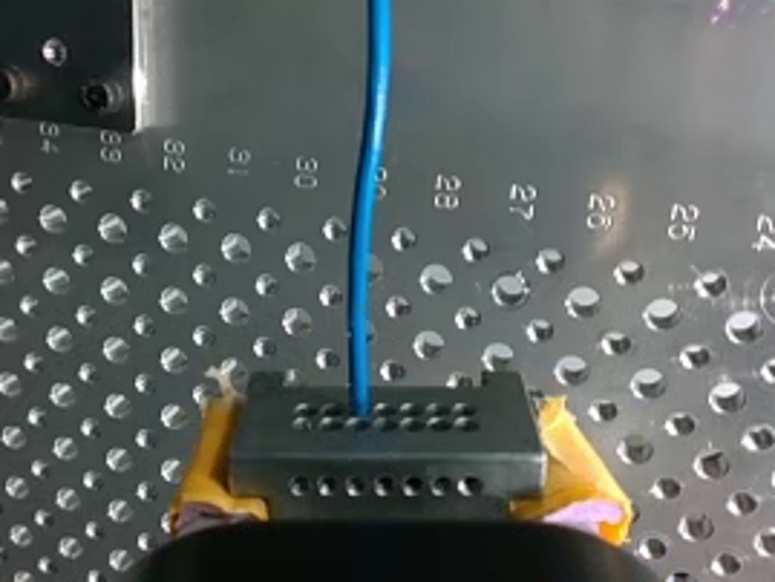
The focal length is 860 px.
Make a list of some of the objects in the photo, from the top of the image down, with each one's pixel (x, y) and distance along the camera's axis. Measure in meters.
black bolt: [99, 96], 0.243 m
black metal bracket: [422, 453], 0.111 m

